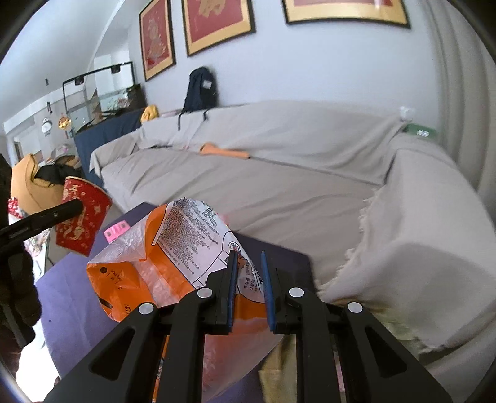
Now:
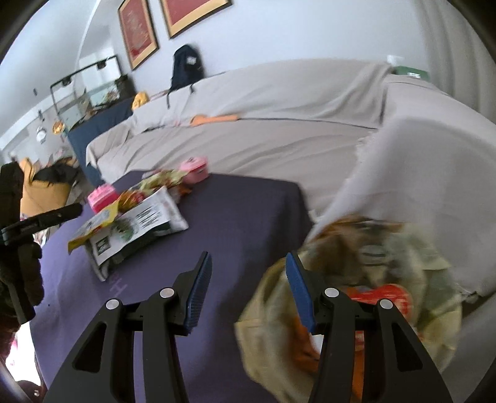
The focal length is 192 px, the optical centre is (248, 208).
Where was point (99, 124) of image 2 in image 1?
[107, 131]
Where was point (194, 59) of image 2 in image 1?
[209, 84]
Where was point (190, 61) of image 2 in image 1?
[206, 85]
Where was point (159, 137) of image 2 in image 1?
[167, 161]
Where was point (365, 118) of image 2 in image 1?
[372, 173]
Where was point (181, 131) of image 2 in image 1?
[190, 158]
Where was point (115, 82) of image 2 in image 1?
[127, 90]
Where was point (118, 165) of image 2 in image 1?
[124, 183]
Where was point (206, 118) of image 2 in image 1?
[216, 149]
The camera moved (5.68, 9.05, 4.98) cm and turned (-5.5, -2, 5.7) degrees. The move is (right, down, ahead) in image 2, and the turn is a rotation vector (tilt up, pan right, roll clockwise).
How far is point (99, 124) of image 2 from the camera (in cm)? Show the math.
In image 1: (107, 131)
Lens distortion: too large to triangulate
Depth by eye ≈ 151.9 cm
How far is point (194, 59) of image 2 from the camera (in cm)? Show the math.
In image 1: (209, 84)
Lens distortion: too large to triangulate
Depth by eye ≈ 105.2 cm
